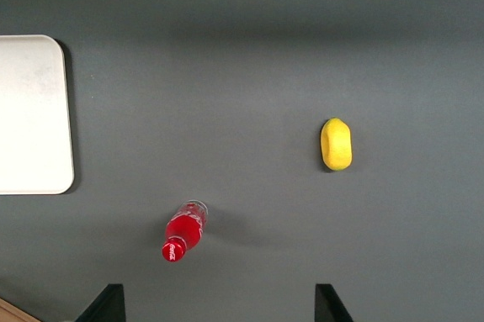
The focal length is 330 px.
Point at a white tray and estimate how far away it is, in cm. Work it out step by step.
Position in the image: (16, 118)
Opposite edges: (17, 36), (18, 193)
Size in pixels = sqrt((18 - 17)**2 + (193 - 36)**2) = 157 px
True size ~ 27.3 cm
Depth = focal length * true size / size in pixels = 330 * 27.3 / 157 = 57.4 cm
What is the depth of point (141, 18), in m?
0.54
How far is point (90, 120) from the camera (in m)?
0.57
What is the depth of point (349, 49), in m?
0.55
